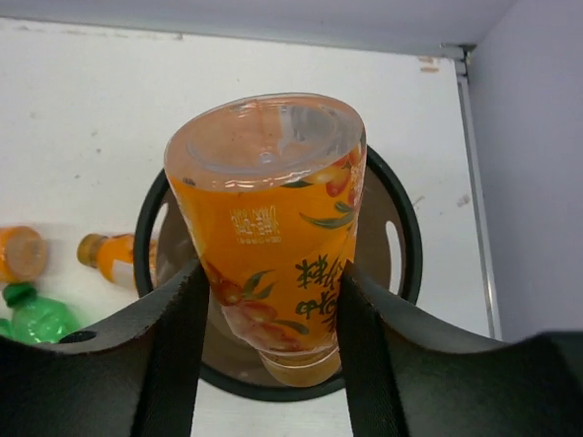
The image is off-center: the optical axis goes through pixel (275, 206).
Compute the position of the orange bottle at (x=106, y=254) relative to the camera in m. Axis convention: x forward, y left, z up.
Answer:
(0.436, 0.191, -0.054)
